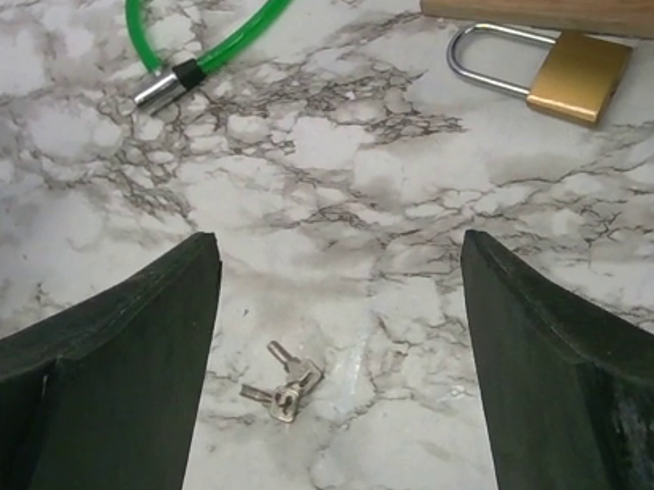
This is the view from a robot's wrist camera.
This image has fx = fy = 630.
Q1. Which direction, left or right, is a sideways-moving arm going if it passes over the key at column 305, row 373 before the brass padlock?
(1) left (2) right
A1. 2

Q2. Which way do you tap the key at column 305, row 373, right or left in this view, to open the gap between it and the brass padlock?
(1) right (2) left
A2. 2

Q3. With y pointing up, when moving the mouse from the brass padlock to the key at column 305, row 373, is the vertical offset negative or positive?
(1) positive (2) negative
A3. 2

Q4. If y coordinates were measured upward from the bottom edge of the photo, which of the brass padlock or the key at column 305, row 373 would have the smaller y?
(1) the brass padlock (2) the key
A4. 2

